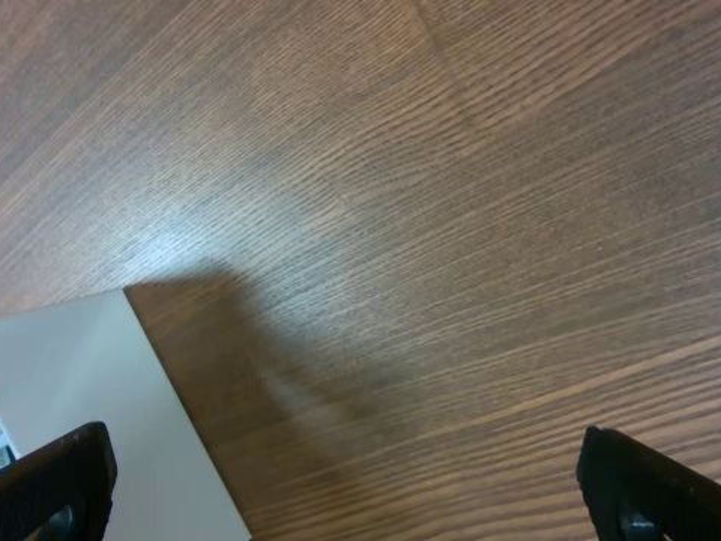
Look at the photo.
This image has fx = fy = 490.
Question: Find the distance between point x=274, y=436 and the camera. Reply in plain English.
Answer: Approximately 11.7 inches.

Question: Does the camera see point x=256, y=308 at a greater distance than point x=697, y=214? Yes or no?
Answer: Yes

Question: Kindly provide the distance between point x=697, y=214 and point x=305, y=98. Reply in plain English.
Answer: I get 7.4 inches.

